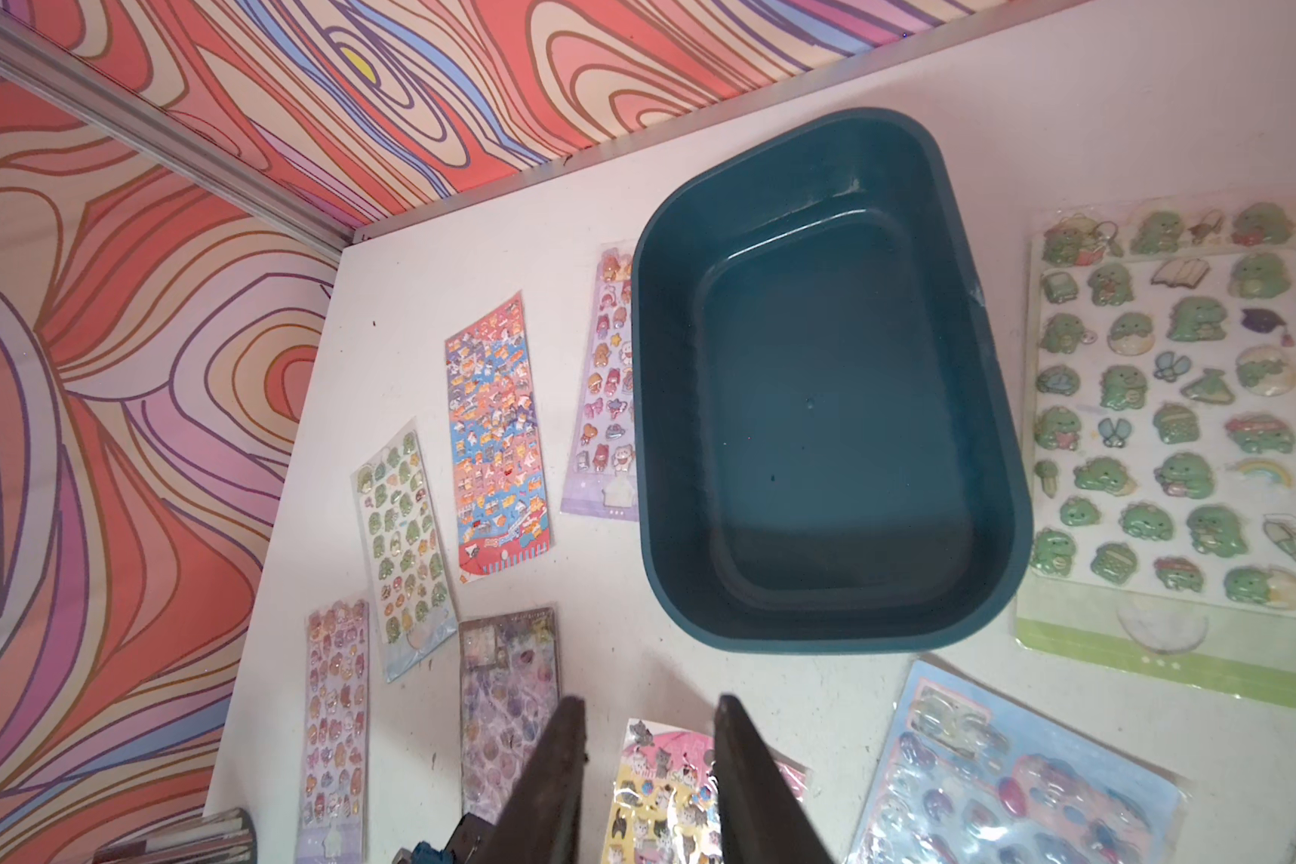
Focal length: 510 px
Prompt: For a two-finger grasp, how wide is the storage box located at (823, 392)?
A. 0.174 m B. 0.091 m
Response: A

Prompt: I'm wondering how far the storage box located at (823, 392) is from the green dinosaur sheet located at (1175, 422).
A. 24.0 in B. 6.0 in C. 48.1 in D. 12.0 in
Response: B

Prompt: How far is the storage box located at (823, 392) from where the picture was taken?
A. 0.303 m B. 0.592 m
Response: A

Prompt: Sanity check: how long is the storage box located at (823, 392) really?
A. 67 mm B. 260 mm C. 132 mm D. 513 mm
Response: B

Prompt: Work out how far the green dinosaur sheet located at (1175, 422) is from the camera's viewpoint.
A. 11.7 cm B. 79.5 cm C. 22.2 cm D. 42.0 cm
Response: C

